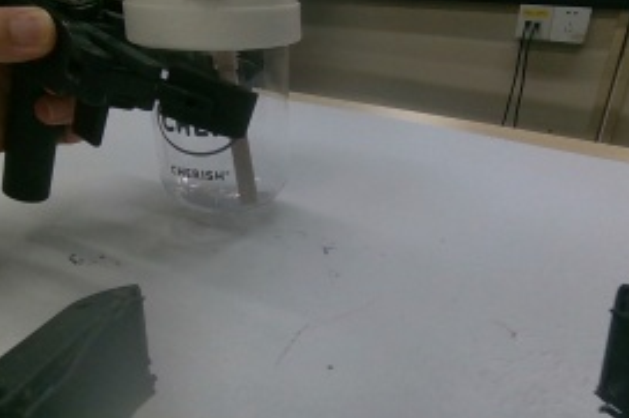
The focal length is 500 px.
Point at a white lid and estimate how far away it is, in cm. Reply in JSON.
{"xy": [195, 24], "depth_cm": 21.3}
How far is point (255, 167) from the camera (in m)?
0.257
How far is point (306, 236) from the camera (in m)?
0.276
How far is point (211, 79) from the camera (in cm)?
21.8
